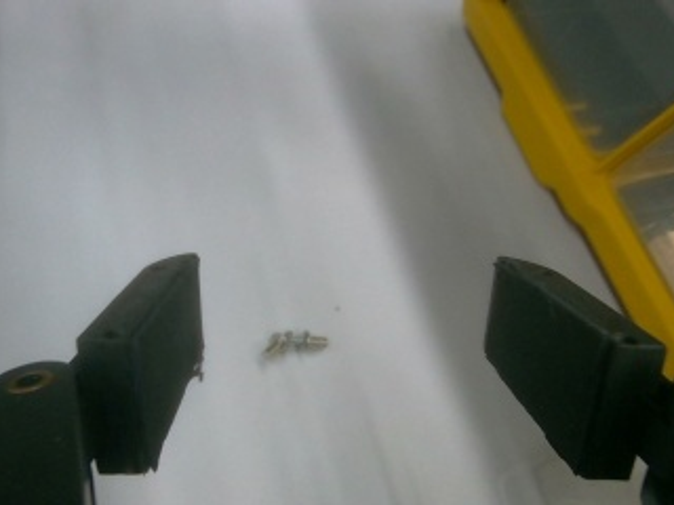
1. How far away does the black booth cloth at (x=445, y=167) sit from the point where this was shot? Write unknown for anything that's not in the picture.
unknown
